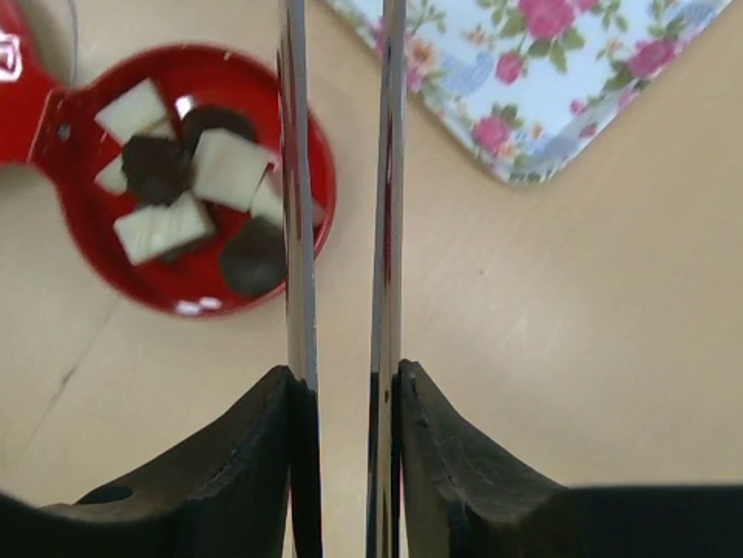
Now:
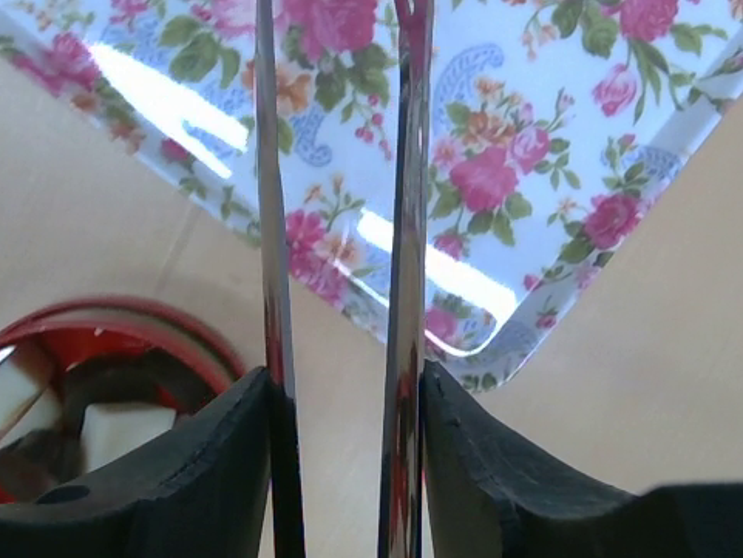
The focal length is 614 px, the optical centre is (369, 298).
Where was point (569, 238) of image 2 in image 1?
[613, 74]
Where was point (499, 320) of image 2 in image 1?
[546, 135]
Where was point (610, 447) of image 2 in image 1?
[633, 272]
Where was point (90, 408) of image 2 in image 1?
[204, 133]
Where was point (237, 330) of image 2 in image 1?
[325, 110]
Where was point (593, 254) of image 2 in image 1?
[633, 82]
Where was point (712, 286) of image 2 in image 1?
[735, 139]
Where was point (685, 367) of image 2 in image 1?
[705, 209]
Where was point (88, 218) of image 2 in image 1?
out of view
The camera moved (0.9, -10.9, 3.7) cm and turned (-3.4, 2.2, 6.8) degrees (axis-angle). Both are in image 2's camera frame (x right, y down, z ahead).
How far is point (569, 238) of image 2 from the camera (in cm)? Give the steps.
In image 1: (613, 74)
Lens distortion: small
Corrected for the turn = (613, 74) rotated by (3.4, -2.2, -6.8) degrees = (561, 9)
Parallax in y = 9 - 238 = -229 px
Pixels from centre = 9 - 298 = -289 px
Depth = (focal length · move down - pixels from centre · move ahead) / parallax = (614 · (-10.9) - (-289) · 3.7) / (-229) = (-6692.6 - (-1069.3)) / (-229) = -5623.3 / (-229) = 24.6 cm
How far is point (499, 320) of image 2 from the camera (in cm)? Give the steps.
In image 1: (546, 135)
Lens distortion: small
Corrected for the turn = (546, 135) rotated by (3.4, -2.2, -6.8) degrees = (501, 78)
Parallax in y = 78 - 320 = -242 px
Pixels from centre = 78 - 298 = -220 px
Depth = (focal length · move down - pixels from centre · move ahead) / parallax = (614 · (-10.9) - (-220) · 3.7) / (-242) = (-6692.6 - (-814)) / (-242) = -5878.6 / (-242) = 24.3 cm
